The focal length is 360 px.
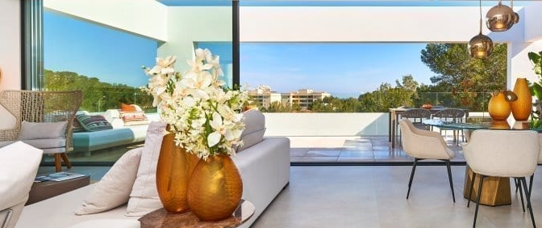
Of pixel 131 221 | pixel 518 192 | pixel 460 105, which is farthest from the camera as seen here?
pixel 460 105

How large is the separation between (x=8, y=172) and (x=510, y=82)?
843 centimetres

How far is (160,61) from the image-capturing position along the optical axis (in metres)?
1.33

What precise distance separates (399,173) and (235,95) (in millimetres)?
3817

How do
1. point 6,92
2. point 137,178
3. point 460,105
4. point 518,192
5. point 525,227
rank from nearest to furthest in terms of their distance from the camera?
point 137,178 → point 525,227 → point 518,192 → point 6,92 → point 460,105

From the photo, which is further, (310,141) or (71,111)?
(310,141)

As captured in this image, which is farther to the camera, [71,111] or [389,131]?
[389,131]

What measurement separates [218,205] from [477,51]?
121 inches

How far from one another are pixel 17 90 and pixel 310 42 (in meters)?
4.78

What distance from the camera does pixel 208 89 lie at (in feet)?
4.14

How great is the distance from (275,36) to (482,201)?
16.4 ft

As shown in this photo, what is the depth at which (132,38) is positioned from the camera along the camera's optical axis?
5.33 m

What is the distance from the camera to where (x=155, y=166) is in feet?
5.65

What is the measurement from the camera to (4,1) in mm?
5053

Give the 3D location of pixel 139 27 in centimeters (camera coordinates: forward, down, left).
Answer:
(528, -123, 187)

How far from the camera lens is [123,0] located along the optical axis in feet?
16.5

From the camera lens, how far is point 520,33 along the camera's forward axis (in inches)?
277

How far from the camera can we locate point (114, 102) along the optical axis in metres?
5.33

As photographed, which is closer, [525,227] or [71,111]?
[525,227]

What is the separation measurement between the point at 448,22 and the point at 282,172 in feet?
17.3

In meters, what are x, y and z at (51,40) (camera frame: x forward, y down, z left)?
(5.29, -1.03, 3.10)

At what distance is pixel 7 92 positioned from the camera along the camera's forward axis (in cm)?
490

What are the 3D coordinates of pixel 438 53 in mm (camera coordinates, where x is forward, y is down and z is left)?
(7794, -1316, -3669)
